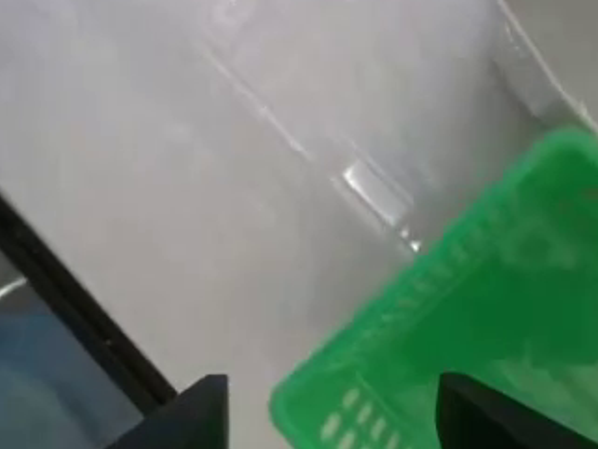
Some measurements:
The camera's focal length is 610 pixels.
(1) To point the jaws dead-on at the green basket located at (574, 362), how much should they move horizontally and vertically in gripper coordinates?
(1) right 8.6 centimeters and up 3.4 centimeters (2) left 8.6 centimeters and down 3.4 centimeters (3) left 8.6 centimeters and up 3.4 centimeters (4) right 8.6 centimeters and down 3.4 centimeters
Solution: (4)
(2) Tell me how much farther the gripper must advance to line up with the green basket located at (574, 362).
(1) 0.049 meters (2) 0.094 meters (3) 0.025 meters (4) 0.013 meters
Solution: (2)
